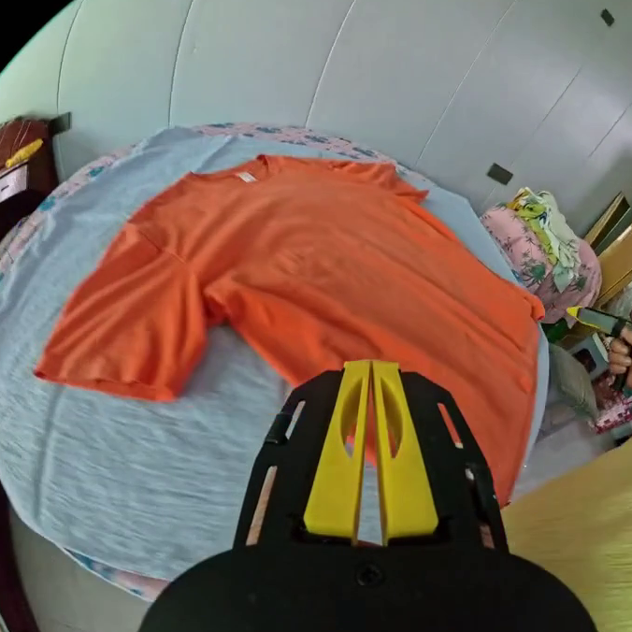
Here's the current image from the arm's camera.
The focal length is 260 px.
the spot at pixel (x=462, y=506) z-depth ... 5 cm.
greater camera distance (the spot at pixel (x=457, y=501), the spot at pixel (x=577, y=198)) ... The spot at pixel (x=577, y=198).
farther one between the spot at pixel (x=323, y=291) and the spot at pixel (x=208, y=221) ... The spot at pixel (x=208, y=221).
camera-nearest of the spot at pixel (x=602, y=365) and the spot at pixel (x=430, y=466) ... The spot at pixel (x=430, y=466).
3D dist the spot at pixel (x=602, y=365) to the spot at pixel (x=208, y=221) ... 301 cm.
